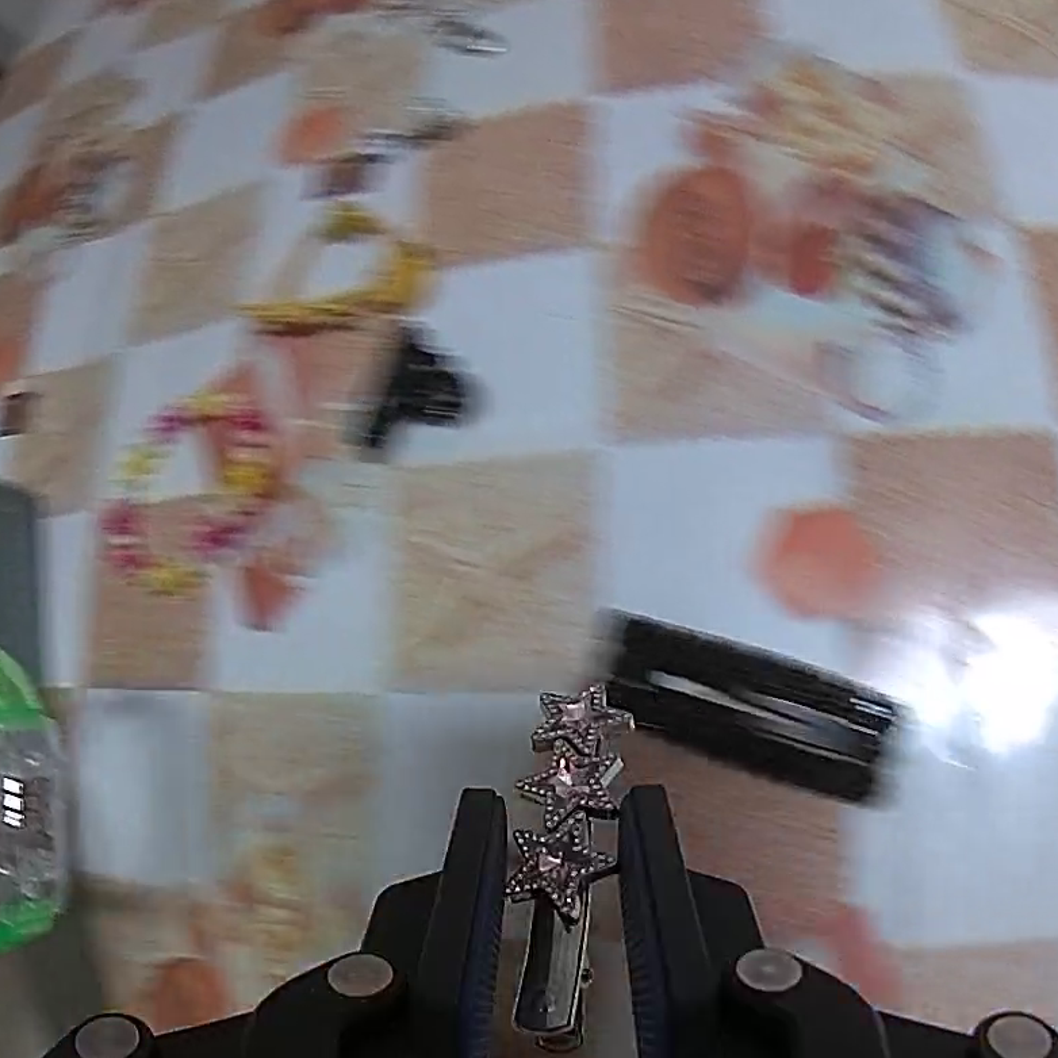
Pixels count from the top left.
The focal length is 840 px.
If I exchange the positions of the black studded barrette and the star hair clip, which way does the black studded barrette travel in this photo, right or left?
Left
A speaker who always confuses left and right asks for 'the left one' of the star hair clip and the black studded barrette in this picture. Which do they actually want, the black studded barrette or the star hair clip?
The black studded barrette
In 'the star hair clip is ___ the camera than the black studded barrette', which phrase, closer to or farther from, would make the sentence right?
Closer to
